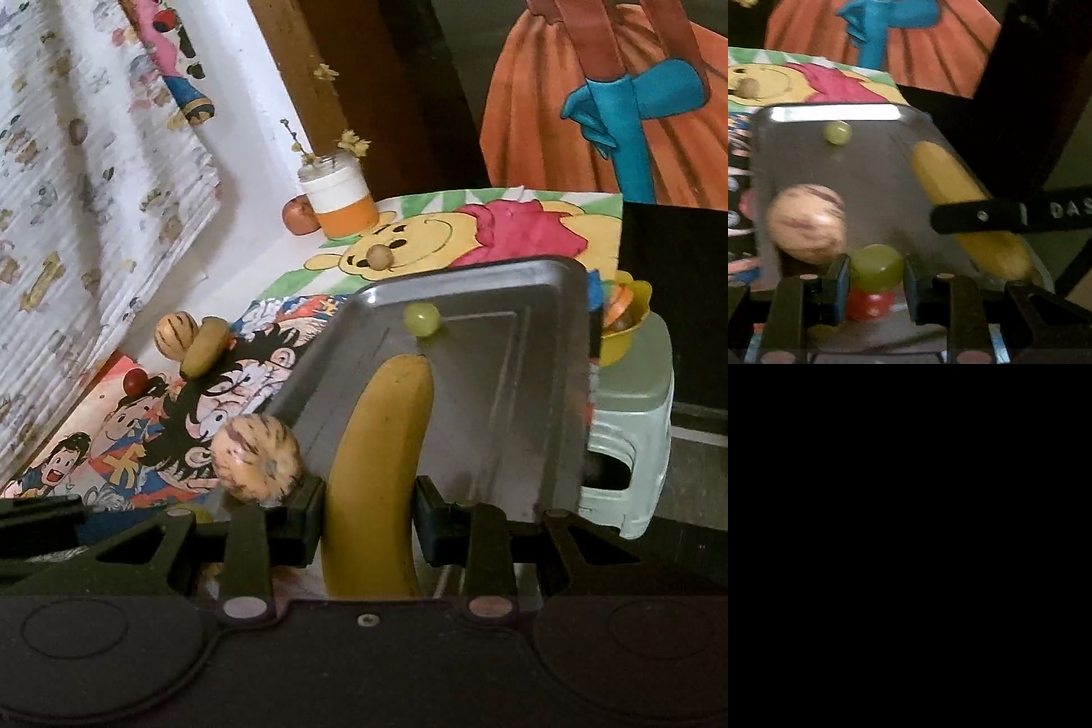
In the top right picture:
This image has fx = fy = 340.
1. Before I do anything, I need to know how wide the striped pale melon-like fruit at (808, 224) is.
It measures about 4.9 centimeters.
2. How far does the brown nut at (748, 88) lie from the point of view of this shot?
It's 39.8 centimeters away.
3. So how far away from us is the metal tray at (873, 166) in this picture?
I'd estimate 32.7 centimeters.
4. For this photo, is the yellow banana at (946, 180) or the striped pale melon-like fruit at (808, 224) closer to the camera?
The striped pale melon-like fruit is closest.
